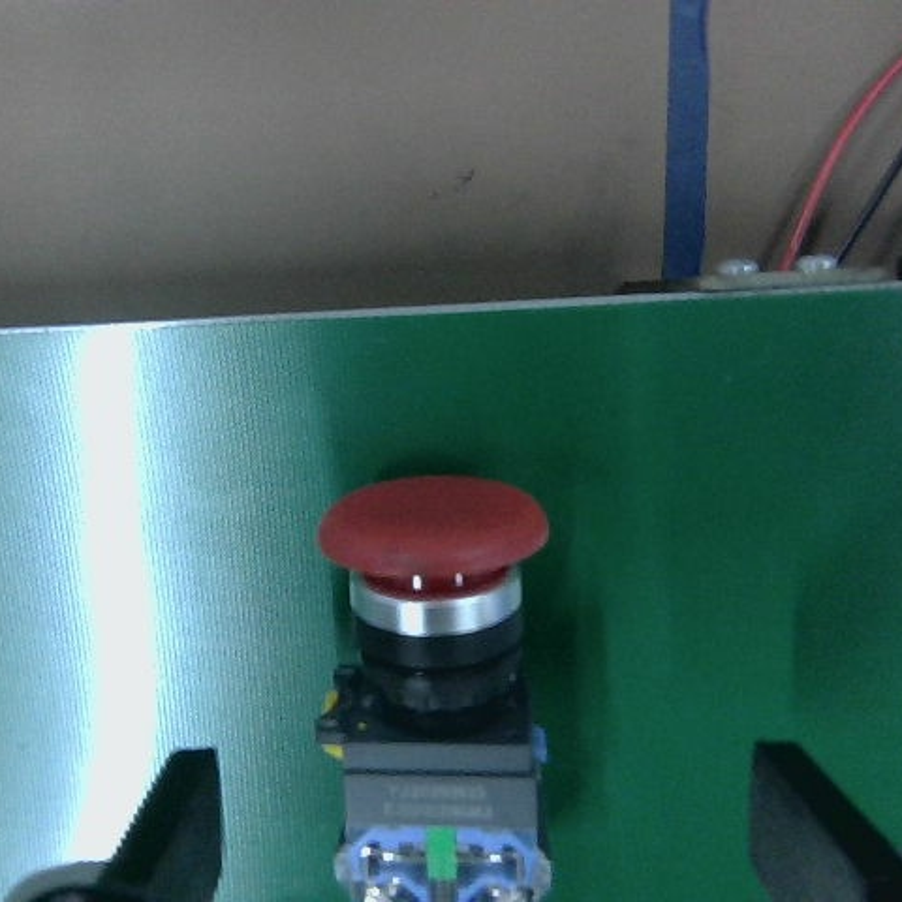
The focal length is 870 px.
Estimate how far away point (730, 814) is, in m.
0.174
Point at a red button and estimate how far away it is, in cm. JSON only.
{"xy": [435, 536], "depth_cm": 14.2}
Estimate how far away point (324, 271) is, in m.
0.230
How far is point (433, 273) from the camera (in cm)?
22.9
